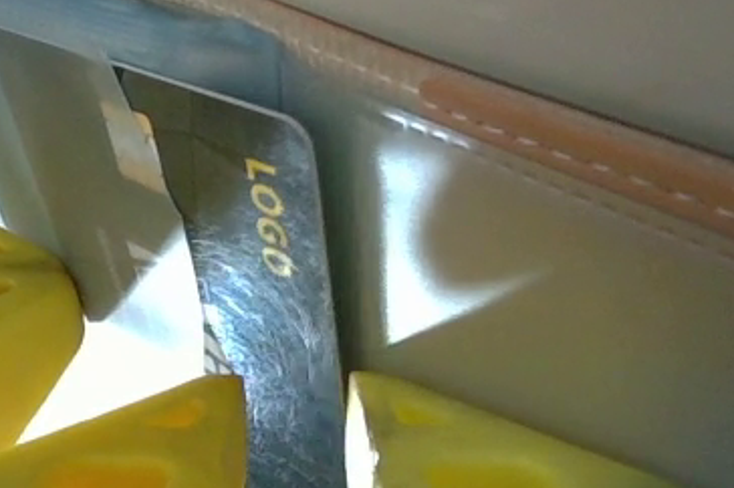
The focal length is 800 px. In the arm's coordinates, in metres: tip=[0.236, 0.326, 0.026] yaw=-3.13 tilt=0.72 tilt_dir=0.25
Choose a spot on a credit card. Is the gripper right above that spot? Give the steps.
Credit card: at (251, 230)
Spot straight below the gripper: (316, 393)
Error right in the picture: about -0.010 m
Error up in the picture: about 0.021 m
Picture right, in the arm's axes = (cos(yaw), sin(yaw)) = (cos(-3.13), sin(-3.13)) = (-1.000, -0.012)
Picture up, in the arm's axes = (-sin(yaw), cos(yaw)) = (0.012, -1.000)
Move = error right * picture right + error up * picture up = -0.010 * (-1.000, -0.012) + 0.021 * (0.012, -1.000) = (0.010, -0.021) m
Goal = tip + move = (0.236, 0.326) + (0.010, -0.021) = (0.246, 0.305) m
Distance to move = sqrt(0.010^2 + (-0.021)^2) = 0.023 m
Lined up (within 0.02 m)? 0.023 >= 0.02, so no
